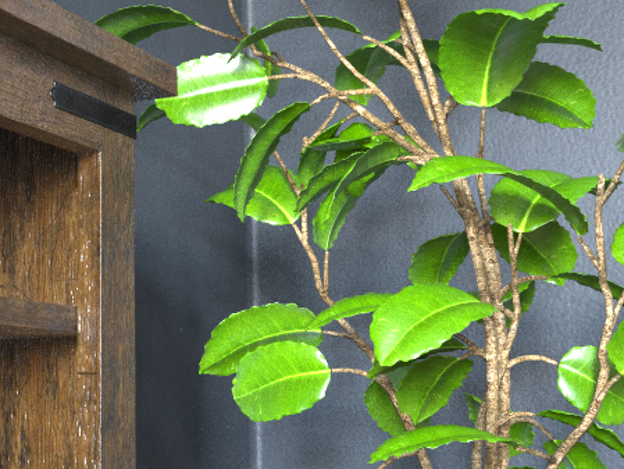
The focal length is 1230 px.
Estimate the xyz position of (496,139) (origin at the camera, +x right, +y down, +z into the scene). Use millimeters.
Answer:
(423, -218, 2850)

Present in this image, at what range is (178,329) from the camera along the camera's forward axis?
2637 mm

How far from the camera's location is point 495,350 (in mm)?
1689

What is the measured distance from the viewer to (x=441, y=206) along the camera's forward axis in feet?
9.44

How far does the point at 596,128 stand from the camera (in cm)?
277

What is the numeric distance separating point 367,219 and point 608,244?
0.55 metres

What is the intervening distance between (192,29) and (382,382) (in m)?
1.24

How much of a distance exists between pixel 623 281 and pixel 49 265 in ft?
4.94

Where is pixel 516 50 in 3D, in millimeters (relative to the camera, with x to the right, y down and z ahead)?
(284, -256, 1728)

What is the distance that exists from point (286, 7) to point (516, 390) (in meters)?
1.09

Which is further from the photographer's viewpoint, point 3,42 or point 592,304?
point 592,304

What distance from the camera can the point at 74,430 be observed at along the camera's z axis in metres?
1.56

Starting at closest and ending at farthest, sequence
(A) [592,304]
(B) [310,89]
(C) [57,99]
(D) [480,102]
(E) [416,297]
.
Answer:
(C) [57,99] → (E) [416,297] → (D) [480,102] → (A) [592,304] → (B) [310,89]

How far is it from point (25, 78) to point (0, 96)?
0.06 metres

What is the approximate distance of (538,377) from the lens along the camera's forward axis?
108 inches

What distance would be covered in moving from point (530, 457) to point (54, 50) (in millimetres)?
1685

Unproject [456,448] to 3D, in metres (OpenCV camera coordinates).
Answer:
(0.32, 0.48, 2.80)

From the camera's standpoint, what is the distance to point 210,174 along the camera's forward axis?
2846mm

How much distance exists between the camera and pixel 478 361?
9.20 feet

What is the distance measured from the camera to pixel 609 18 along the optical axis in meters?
2.79

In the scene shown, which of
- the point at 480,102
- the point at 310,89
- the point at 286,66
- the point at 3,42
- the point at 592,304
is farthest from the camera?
the point at 310,89

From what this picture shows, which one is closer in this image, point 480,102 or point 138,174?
point 480,102

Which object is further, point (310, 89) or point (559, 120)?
point (310, 89)
